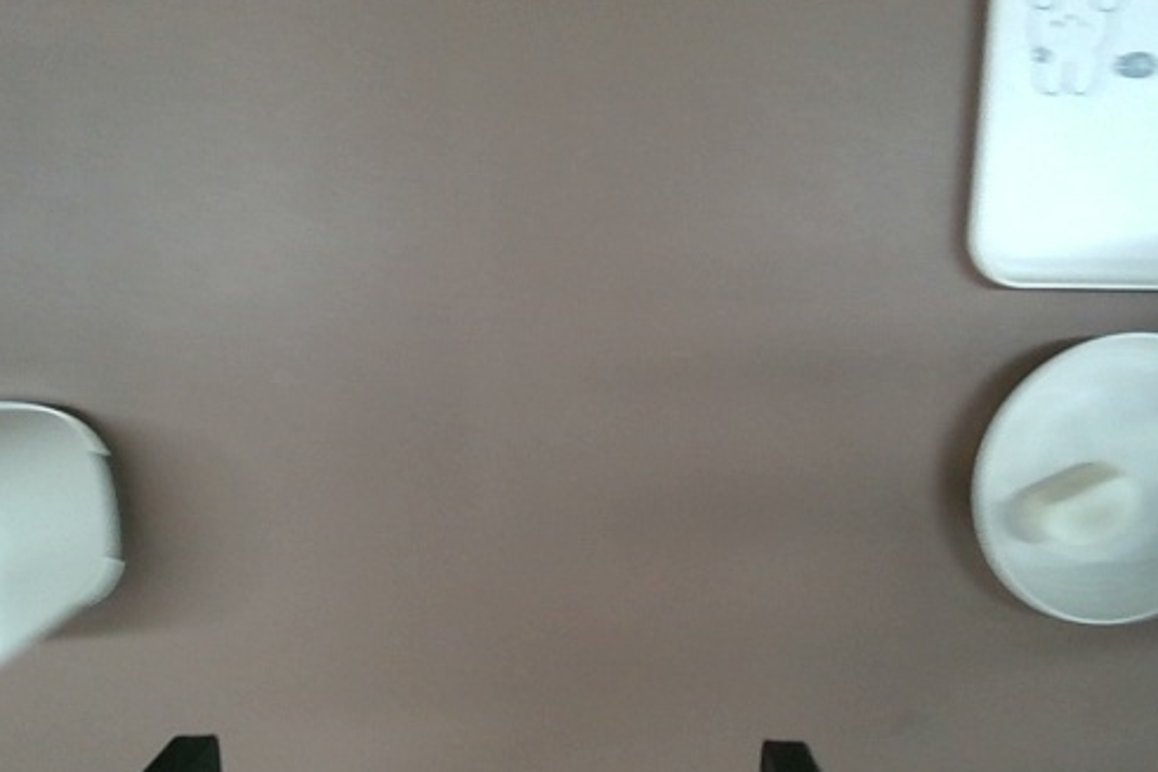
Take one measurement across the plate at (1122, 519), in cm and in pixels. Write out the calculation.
True span ≈ 20.1 cm
Edge pixels: (1122, 334), (1122, 624)
Apparent span = 624 - 334 = 290 px
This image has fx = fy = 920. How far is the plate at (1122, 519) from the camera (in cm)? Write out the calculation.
Depth = focal length · true span / apparent span = 920 · 20.1 / 290 = 63.8 cm
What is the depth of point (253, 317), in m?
0.582
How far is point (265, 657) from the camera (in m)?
0.624
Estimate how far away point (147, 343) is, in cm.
58.2
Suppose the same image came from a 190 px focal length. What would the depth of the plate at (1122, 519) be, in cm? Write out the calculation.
Depth = focal length · true span / apparent span = 190 · 20.1 / 290 = 13.2 cm
